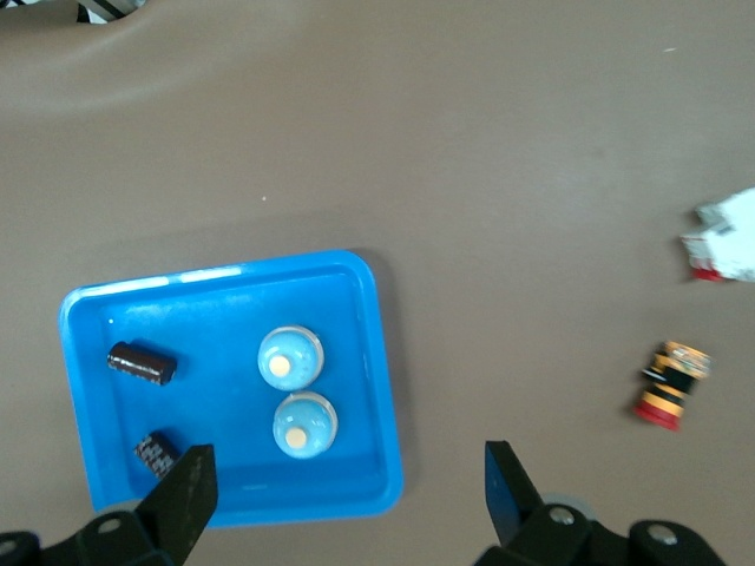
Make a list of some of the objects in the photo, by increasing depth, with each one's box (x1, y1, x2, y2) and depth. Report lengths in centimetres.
small toy figure: [682, 187, 755, 282], 39.0 cm
small toy figure: [633, 341, 711, 432], 41.0 cm
light blue round bottle: [257, 325, 324, 391], 43.6 cm
light blue round bottle: [273, 391, 339, 459], 44.1 cm
blue plastic tray: [59, 251, 402, 527], 47.9 cm

